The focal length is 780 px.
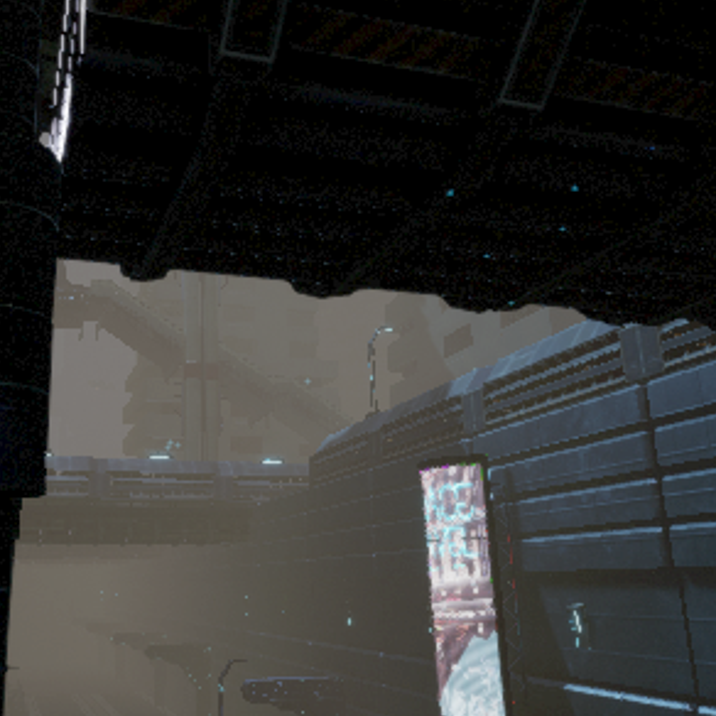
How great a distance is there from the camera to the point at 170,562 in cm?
5371

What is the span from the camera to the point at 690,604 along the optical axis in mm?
15793

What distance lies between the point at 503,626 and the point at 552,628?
120 cm

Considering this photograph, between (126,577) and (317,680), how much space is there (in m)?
47.9

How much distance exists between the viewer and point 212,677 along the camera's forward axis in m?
42.8

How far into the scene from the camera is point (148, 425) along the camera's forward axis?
60.9 metres

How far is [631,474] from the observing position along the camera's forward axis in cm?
1706

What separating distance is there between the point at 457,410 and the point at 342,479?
7296 mm

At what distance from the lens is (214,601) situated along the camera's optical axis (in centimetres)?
4375

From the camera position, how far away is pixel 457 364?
49476 millimetres

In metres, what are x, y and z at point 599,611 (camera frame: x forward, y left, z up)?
(17.76, -4.90, -5.42)

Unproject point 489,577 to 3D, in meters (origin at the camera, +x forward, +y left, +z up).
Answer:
(21.27, -3.19, -5.75)

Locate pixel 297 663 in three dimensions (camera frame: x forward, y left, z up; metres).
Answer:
(32.07, 2.67, -12.61)

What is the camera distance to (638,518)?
1674cm

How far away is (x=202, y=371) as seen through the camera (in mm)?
50055
